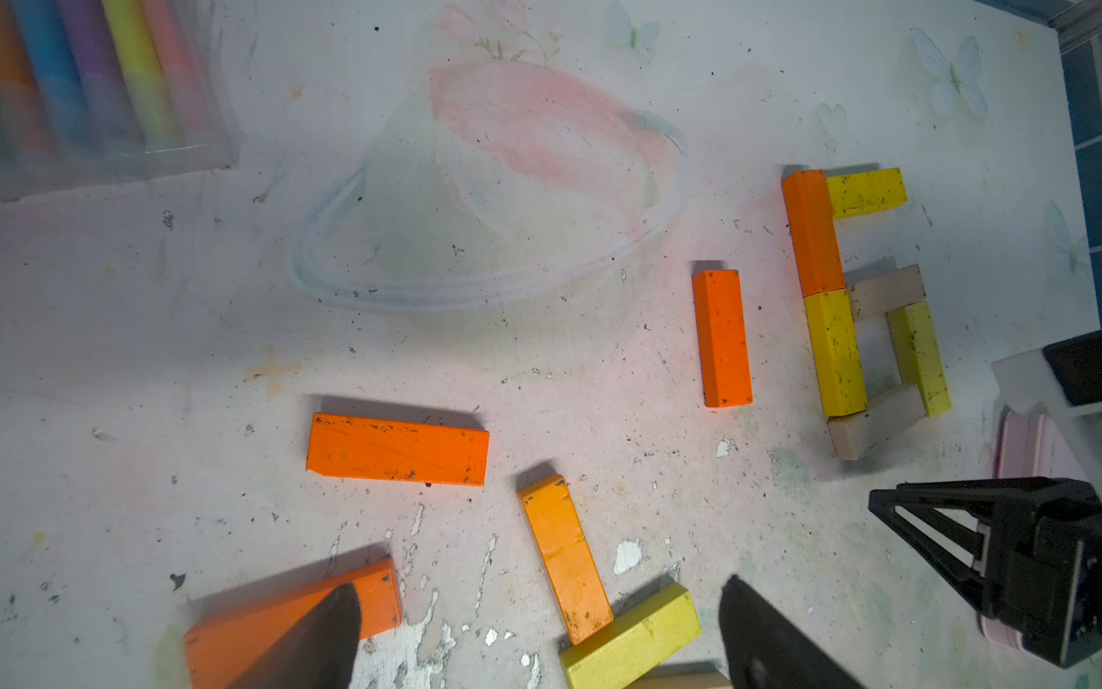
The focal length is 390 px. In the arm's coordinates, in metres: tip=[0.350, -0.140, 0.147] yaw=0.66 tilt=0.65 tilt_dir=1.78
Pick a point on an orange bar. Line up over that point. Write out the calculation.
Orange bar: at (545, 498)
Going straight down, the gripper lands at: (470, 489)
Error right in the picture ≈ 0.044 m
Error up in the picture ≈ -0.007 m
Picture right, in the arm's axes = (cos(yaw), sin(yaw)) = (cos(0.66), sin(0.66)) = (0.790, 0.613)
Picture up, in the arm's axes = (-sin(yaw), cos(yaw)) = (-0.613, 0.790)
Move = error right × picture right + error up × picture up = 0.044 × (0.790, 0.613) + (-0.007) × (-0.613, 0.790) = (0.039, 0.021) m
Target = tip + move = (0.350, -0.140) + (0.039, 0.021) = (0.389, -0.119) m
Distance to move = √(0.039² + 0.021²) = 0.044 m
Already lined up (within 0.02 m)? 0.044 ≥ 0.02, so no
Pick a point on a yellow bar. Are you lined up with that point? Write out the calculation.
Yellow bar: at (908, 321)
Going straight down, the gripper lands at: (470, 489)
Error right in the picture ≈ 0.360 m
Error up in the picture ≈ 0.108 m
Picture right, in the arm's axes = (cos(yaw), sin(yaw)) = (cos(0.66), sin(0.66)) = (0.790, 0.613)
Picture up, in the arm's axes = (-sin(yaw), cos(yaw)) = (-0.613, 0.790)
Move = error right × picture right + error up × picture up = 0.360 × (0.790, 0.613) + 0.108 × (-0.613, 0.790) = (0.218, 0.306) m
Target = tip + move = (0.350, -0.140) + (0.218, 0.306) = (0.568, 0.166) m
Distance to move = √(0.218² + 0.306²) = 0.376 m
Lined up (within 0.02 m)? 0.376 ≥ 0.02, so no
